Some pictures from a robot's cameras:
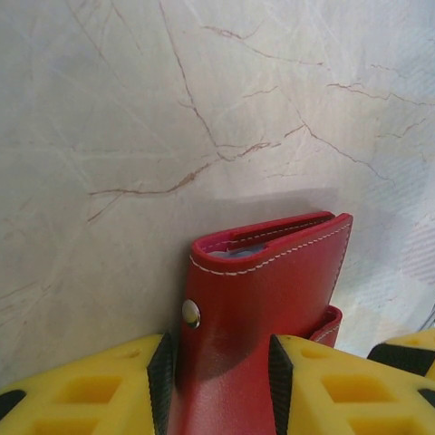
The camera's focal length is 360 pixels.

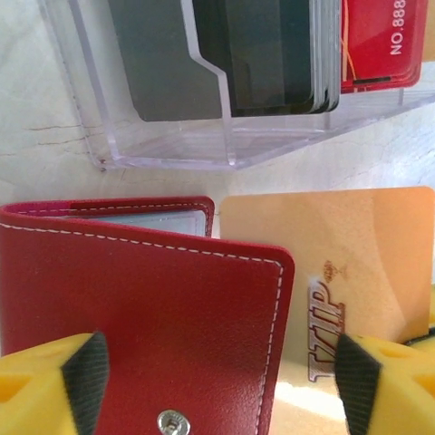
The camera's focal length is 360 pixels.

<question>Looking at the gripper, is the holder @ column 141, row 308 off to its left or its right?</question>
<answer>From what I can see, left.</answer>
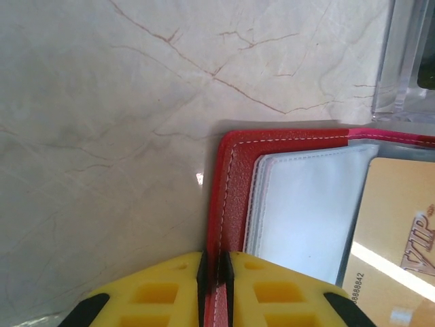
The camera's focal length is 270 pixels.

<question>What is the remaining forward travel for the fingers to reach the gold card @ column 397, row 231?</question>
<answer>Estimated 22 millimetres.</answer>
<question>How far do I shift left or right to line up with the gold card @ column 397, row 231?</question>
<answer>It's 79 millimetres to the right.</answer>
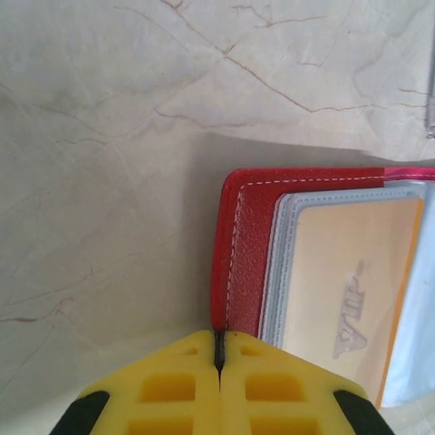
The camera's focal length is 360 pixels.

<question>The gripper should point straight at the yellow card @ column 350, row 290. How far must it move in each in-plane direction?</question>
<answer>You'd go 38 millimetres to the right and 8 millimetres up.</answer>
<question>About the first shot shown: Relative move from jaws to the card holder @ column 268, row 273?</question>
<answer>Move 12 millimetres to the right, 22 millimetres up and 5 millimetres forward.</answer>
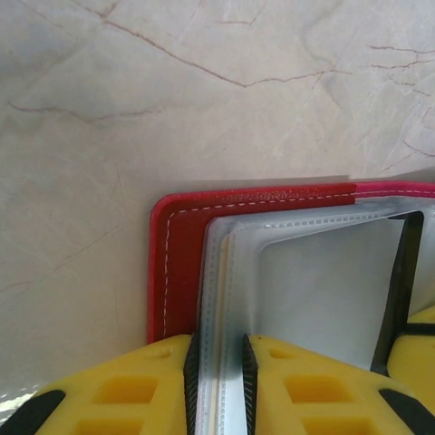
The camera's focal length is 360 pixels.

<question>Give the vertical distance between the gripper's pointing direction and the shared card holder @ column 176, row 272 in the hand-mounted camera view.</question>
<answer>25 millimetres up in the wrist view.</answer>
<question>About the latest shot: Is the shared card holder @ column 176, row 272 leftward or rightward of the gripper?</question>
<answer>Left, judging by the image.</answer>
